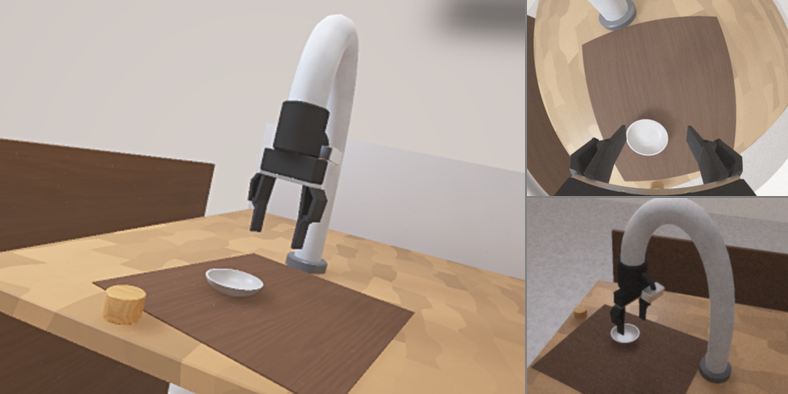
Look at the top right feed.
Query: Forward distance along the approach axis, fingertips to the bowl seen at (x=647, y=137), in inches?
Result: 3.4 in along the approach axis.
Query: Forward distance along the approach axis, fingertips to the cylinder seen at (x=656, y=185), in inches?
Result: 3.0 in along the approach axis.
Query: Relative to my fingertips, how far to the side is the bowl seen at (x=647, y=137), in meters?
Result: It's 0.022 m to the left.
